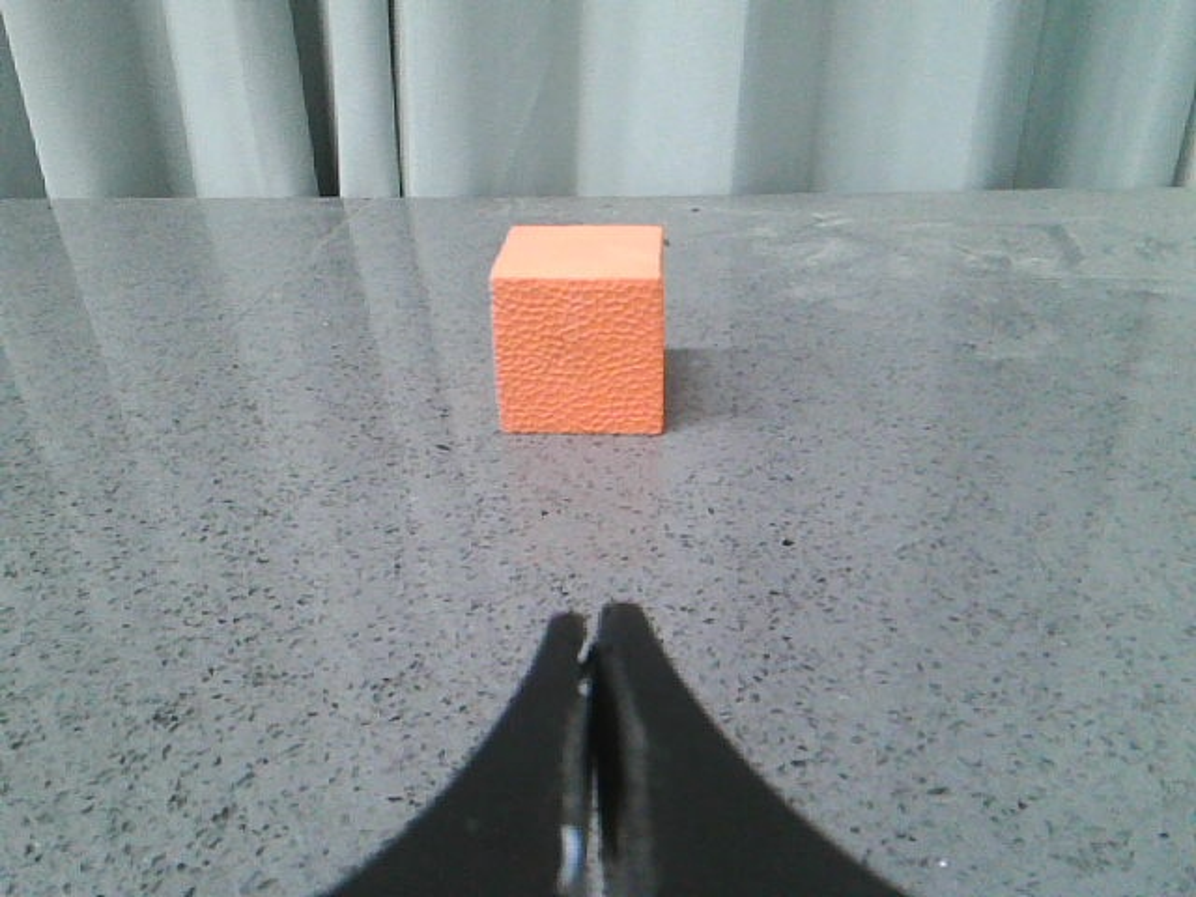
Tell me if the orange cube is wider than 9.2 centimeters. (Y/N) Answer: N
